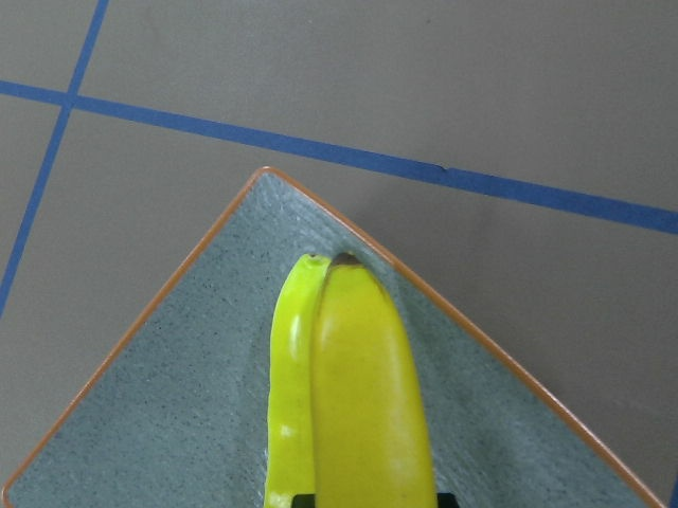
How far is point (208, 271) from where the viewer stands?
22.6cm

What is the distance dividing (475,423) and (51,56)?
381 mm

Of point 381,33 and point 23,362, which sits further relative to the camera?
point 23,362

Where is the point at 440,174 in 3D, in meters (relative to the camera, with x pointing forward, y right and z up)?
(0.257, 0.053, 0.043)

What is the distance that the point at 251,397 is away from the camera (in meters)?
0.230

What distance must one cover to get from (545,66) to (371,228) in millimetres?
120

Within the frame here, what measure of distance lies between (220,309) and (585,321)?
0.168 m

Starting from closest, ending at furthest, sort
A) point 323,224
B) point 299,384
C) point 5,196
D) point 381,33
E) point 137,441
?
point 299,384 → point 323,224 → point 137,441 → point 381,33 → point 5,196

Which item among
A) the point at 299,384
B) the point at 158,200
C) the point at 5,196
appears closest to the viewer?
the point at 299,384

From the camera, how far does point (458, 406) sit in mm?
194

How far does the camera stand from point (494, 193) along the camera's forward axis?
0.809ft

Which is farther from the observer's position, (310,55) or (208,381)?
(310,55)

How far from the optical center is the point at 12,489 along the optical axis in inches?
9.20

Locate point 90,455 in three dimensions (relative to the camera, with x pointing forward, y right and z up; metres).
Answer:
(0.231, -0.117, -0.094)

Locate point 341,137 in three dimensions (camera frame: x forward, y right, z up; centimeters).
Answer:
(27.8, 0.2, 6.7)

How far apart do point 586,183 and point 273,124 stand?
0.568 feet

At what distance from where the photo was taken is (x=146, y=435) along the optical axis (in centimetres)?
23.1

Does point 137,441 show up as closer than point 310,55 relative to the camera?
Yes

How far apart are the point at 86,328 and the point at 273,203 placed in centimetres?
18.3

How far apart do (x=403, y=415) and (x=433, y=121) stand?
6.70 inches

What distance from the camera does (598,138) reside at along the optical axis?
23.5cm

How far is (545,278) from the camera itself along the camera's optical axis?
0.234 m

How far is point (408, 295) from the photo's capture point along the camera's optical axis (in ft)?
0.638
